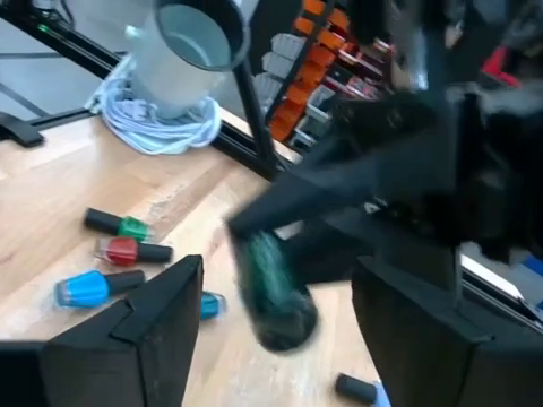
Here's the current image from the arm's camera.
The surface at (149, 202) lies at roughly 0.37 m from the camera.
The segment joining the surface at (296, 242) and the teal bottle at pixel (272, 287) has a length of 0.03 m.
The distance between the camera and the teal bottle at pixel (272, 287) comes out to 0.10 m.
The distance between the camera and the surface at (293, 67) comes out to 2.33 m.
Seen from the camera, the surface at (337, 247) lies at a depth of 0.13 m.
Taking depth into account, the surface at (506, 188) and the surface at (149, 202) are 0.31 m apart.
